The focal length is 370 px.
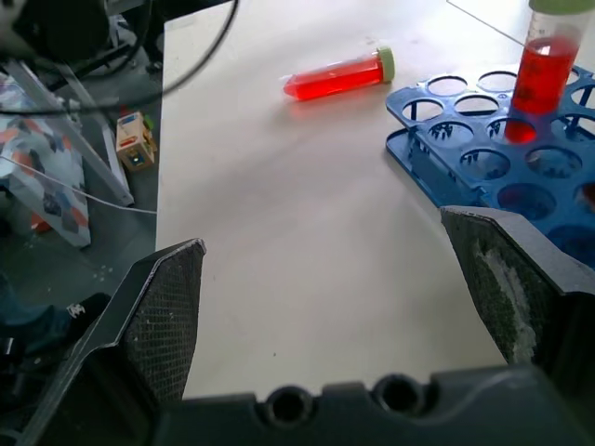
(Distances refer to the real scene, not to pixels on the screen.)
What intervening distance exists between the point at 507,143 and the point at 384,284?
0.389 feet

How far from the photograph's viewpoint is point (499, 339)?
0.254 feet

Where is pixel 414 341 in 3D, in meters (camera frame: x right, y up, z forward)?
(0.068, -0.067, 0.206)

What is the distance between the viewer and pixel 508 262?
0.234 feet

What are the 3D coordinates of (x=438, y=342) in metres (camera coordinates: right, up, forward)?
(0.081, -0.067, 0.204)

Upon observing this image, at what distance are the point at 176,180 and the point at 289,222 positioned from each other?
13.3 cm

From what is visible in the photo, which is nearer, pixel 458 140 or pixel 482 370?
pixel 482 370

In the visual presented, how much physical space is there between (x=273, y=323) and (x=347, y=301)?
4.8cm

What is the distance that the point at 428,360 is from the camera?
198 mm

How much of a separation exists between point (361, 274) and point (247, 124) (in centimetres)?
21.8

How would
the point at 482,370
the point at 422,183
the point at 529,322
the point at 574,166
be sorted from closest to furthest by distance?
the point at 482,370
the point at 529,322
the point at 574,166
the point at 422,183

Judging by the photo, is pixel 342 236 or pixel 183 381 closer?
pixel 183 381

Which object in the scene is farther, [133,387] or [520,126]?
[520,126]

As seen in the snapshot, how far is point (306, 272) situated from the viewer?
0.250m

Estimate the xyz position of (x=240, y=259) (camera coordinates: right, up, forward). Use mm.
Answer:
(-38, -27, 267)

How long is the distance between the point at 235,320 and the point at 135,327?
176 mm

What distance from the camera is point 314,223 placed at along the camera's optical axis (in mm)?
278

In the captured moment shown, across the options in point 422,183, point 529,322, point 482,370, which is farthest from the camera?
point 422,183

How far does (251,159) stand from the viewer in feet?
1.134

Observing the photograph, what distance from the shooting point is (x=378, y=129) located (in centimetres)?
33.8

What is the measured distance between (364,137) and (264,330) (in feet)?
0.648

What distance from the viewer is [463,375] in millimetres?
47

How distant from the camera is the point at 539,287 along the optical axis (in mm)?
63
